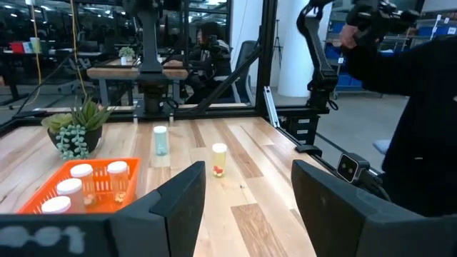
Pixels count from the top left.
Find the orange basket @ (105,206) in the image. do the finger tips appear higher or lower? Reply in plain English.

The finger tips are higher in the image.

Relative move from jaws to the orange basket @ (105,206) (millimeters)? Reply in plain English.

It's 201 millimetres to the left, 173 millimetres down and 192 millimetres forward.

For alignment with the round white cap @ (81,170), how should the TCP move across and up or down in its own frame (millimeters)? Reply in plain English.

The in-plane displacement from the gripper axis to the round white cap @ (81,170) amounts to 223 millimetres to the left and 110 millimetres down.

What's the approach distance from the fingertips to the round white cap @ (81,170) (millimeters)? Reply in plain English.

About 192 millimetres along the axis.

